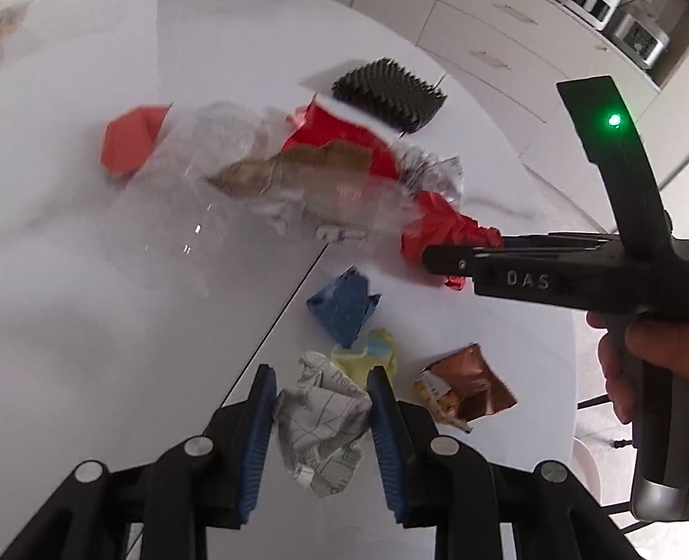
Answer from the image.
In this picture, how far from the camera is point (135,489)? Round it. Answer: 6 cm.
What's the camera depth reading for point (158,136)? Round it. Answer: 25 cm.
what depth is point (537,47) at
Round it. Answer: It's about 132 cm away.
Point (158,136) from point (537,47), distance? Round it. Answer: Just about 182 cm.
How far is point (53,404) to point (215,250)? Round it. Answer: It's about 14 cm.
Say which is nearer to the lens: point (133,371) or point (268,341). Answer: Pretty sure it's point (133,371).
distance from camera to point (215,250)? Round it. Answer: Approximately 22 cm.
